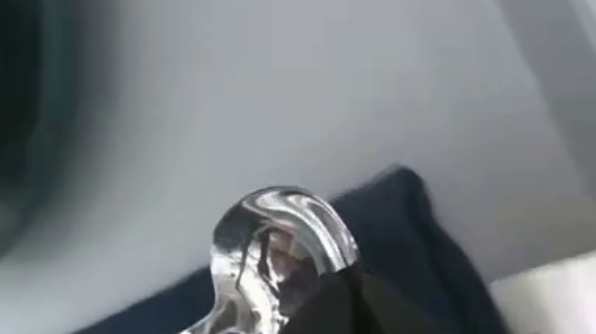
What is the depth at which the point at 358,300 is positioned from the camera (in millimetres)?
90

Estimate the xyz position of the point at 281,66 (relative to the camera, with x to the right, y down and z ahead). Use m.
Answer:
(-0.005, -0.032, 0.165)

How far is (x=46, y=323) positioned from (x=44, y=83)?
100 mm

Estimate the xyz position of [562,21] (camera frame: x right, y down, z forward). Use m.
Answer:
(0.063, -0.034, 0.123)

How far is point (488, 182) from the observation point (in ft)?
0.453

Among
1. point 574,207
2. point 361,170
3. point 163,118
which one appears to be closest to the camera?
point 574,207

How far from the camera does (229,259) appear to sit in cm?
13.1

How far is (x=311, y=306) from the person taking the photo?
8.5 centimetres

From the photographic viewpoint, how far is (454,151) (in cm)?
14.2

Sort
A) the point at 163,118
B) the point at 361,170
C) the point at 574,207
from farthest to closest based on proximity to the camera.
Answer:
the point at 163,118 > the point at 361,170 > the point at 574,207

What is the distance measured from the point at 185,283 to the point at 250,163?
4.9cm

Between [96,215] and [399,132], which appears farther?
[96,215]

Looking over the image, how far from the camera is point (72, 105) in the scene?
20.2 cm

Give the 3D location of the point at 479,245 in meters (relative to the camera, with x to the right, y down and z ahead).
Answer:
(0.050, 0.022, 0.139)

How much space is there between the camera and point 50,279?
210mm

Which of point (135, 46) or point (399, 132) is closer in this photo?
point (399, 132)

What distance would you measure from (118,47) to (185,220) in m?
0.070

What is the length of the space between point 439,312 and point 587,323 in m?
0.034

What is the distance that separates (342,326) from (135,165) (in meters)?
0.134

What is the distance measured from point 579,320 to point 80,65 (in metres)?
0.189

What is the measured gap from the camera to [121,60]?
0.193 meters

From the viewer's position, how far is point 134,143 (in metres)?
0.191

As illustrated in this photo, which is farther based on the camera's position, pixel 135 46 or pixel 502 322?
pixel 135 46
